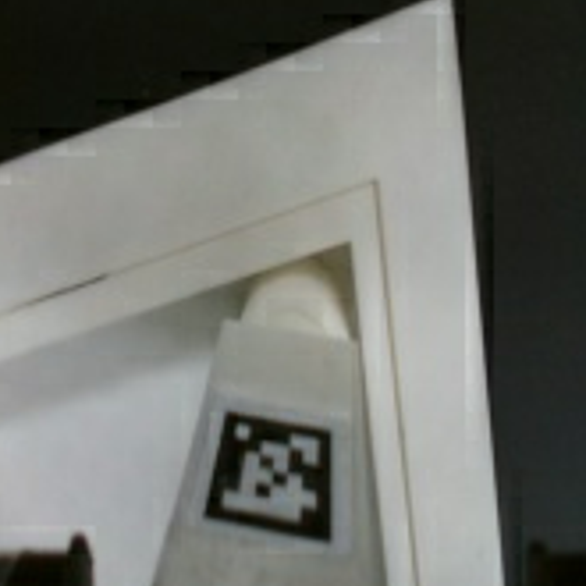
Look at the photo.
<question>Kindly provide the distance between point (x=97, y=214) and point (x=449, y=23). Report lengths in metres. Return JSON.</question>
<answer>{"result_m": 0.086}</answer>
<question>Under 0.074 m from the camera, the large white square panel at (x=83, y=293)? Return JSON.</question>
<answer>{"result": false}</answer>
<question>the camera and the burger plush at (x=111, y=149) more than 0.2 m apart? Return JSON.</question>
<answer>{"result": null}</answer>
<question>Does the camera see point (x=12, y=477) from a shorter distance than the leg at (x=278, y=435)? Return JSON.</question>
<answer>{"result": false}</answer>
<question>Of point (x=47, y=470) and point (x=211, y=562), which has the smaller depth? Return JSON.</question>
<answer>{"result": "point (x=211, y=562)"}</answer>
